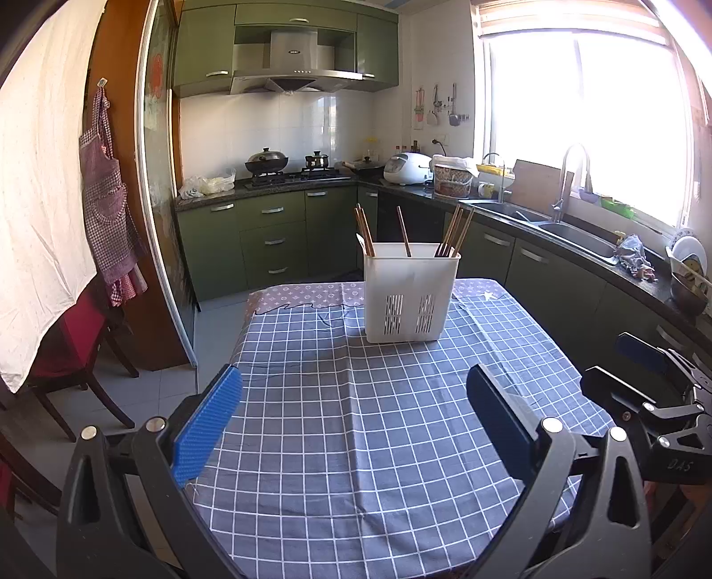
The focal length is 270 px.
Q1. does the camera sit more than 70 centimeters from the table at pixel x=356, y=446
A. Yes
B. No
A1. B. No

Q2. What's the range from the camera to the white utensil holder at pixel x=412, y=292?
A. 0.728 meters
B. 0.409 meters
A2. B. 0.409 meters

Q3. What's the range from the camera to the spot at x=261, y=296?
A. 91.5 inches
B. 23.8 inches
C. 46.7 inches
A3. B. 23.8 inches

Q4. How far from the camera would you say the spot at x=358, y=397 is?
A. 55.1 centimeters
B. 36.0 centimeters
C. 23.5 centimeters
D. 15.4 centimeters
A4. B. 36.0 centimeters

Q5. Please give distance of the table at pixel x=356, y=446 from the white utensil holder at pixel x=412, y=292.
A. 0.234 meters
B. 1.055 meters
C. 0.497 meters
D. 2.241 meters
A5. A. 0.234 meters

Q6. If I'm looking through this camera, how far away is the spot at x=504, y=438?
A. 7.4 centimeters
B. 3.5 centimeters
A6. A. 7.4 centimeters

